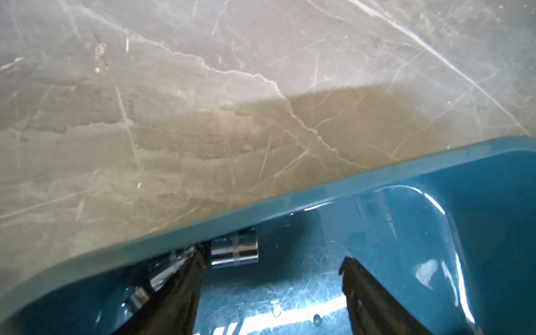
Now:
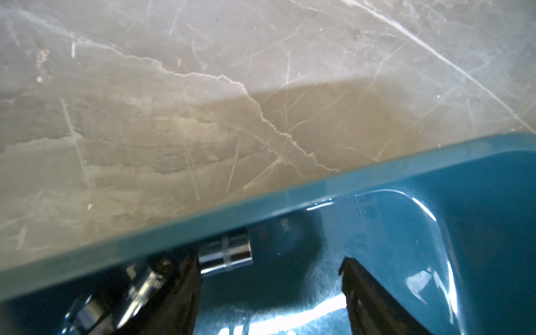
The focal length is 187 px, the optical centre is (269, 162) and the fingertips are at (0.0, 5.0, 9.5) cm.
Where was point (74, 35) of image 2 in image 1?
[128, 32]
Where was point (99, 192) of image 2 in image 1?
[147, 173]
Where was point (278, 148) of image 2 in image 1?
[305, 142]
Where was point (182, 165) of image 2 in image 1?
[220, 153]
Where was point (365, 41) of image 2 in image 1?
[385, 49]
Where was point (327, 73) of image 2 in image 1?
[350, 76]
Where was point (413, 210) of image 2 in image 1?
[423, 204]
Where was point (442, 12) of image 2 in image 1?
[454, 26]
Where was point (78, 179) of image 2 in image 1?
[129, 161]
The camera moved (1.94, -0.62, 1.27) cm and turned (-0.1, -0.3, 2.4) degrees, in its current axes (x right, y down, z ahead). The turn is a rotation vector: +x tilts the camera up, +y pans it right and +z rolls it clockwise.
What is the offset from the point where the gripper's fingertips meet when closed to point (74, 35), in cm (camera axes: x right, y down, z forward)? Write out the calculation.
In image 1: (128, 32)
Lens distortion: small
Corrected for the turn = (128, 32) rotated by (0.1, 0.3, -2.4) degrees = (124, 38)
Parallax in x = 124 - 74 = 50 px
Pixels from centre = 124 - 269 = -145 px
Depth = (focal length × move right - pixels from centre × move ahead) / parallax = (187 × 1.94 - (-145) × 1.27) / 50 = (362.78 - (-184.15)) / 50 = 546.93 / 50 = 10.9 cm
Right of the camera ≈ -11.4 cm
Down from the camera ≈ -6.9 cm
Offset = (right, down, depth) - fingertips = (-11.4, -6.9, 10.9) - (0.0, 5.0, 9.5) = (-11.4, -11.9, 1.4) cm
Between the fingers? no
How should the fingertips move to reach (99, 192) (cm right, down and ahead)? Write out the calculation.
In image 1: (147, 173)
Lens distortion: small
Corrected for the turn = (147, 173) rotated by (0.1, 0.3, -2.4) degrees = (149, 178)
Parallax in x = 149 - 99 = 50 px
Pixels from centre = 149 - 269 = -120 px
Depth = (focal length × move right - pixels from centre × move ahead) / parallax = (187 × 1.94 - (-120) × 1.27) / 50 = (362.78 - (-152.4)) / 50 = 515.18 / 50 = 10.3 cm
Right of the camera ≈ -9.4 cm
Down from the camera ≈ 1.5 cm
Offset = (right, down, depth) - fingertips = (-9.4, 1.5, 10.3) - (0.0, 5.0, 9.5) = (-9.4, -3.5, 0.8) cm
Between the fingers? no
